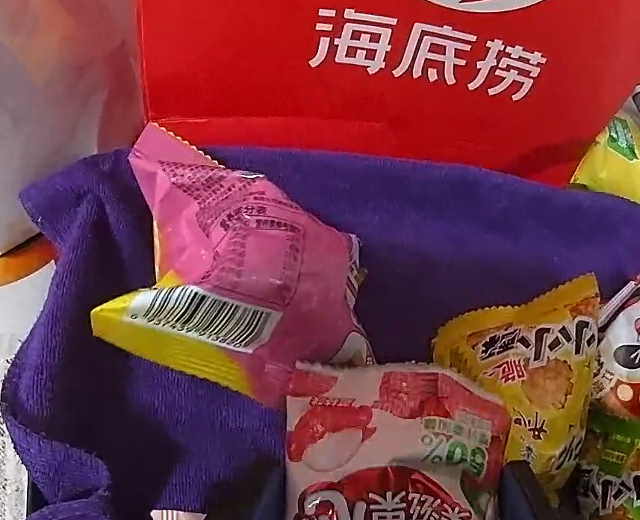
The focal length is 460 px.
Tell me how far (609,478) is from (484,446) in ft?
0.233

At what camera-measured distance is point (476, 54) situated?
0.549 feet

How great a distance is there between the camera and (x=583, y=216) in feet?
0.726

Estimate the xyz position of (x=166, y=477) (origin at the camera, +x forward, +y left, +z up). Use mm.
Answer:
(137, 54, -69)

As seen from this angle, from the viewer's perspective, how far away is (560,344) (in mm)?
131

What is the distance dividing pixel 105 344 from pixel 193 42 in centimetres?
11.4

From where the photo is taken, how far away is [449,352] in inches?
6.27

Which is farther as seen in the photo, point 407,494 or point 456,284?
point 456,284

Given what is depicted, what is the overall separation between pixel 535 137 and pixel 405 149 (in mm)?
66

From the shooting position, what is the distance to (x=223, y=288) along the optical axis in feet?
0.366

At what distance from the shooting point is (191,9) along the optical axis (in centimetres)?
14.5

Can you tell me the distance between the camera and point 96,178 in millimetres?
170

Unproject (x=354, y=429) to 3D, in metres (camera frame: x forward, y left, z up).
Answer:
(0.110, -0.008, -0.043)

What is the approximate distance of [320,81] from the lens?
17.8 centimetres

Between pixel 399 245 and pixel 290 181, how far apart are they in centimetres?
5.7

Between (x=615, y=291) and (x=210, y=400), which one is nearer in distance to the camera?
(x=210, y=400)

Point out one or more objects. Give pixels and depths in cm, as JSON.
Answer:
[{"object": "white strawberry snack packet", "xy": [393, 497], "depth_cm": 9.8}, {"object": "purple towel", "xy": [476, 237], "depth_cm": 21.9}]

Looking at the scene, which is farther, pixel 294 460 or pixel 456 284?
pixel 456 284
